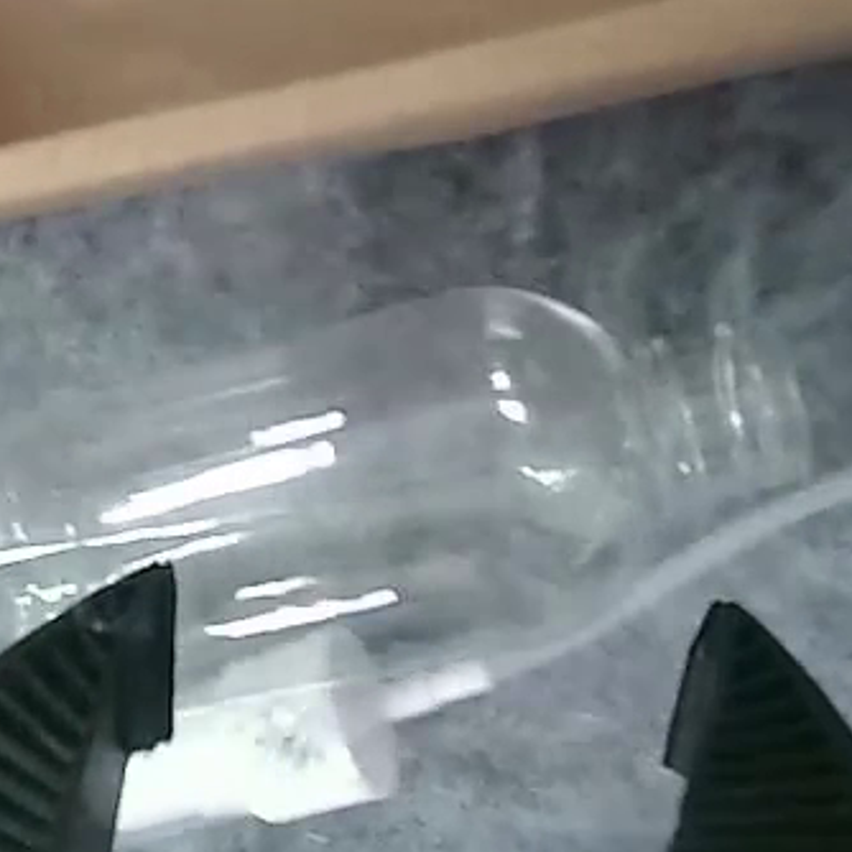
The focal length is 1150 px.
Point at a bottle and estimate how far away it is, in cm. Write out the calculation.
Position in the image: (394, 498)
Edges: (265, 351), (387, 788)
Size in the image = √((387 - 265)² + (788 - 351)²) = 454 px
True size ≈ 6.2 cm
Distance = focal length · true size / size in the image = 1150 · 6.2 / 454 = 15.7 cm
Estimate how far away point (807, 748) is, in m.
0.108
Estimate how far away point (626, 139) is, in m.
0.143
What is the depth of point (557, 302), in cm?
14.8
